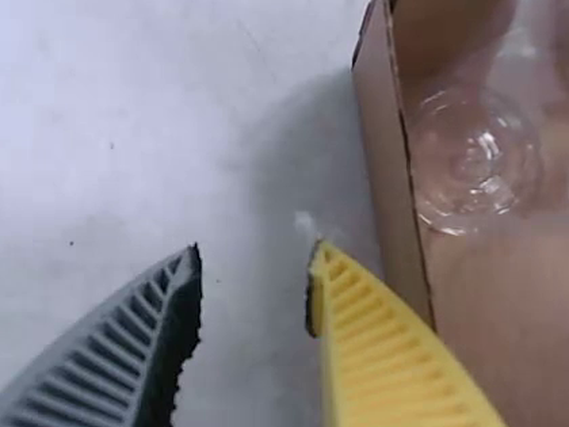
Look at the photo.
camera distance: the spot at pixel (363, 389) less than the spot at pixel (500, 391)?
yes

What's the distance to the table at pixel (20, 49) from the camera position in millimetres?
approx. 149 mm

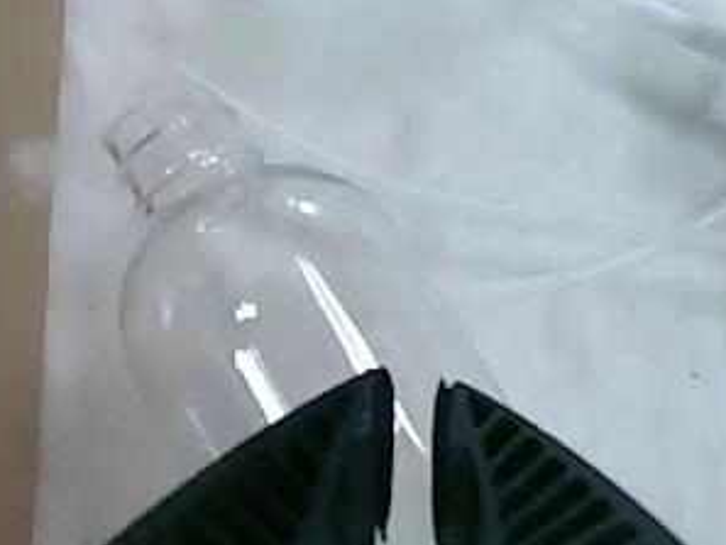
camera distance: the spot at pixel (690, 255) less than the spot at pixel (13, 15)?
no

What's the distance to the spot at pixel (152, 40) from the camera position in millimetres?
approx. 201 mm

